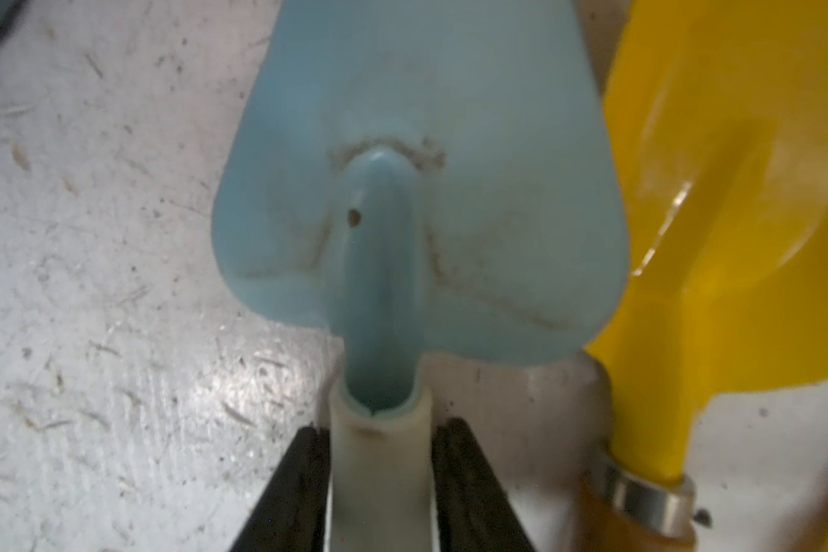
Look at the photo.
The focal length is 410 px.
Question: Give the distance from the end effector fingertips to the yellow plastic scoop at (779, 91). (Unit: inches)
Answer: 4.0 inches

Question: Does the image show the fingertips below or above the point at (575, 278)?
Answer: Below

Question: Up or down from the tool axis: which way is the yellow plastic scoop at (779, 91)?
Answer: Up

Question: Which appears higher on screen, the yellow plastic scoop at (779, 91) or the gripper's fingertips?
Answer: The yellow plastic scoop at (779, 91)

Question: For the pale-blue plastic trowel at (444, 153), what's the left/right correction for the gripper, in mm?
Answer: Right: 11 millimetres

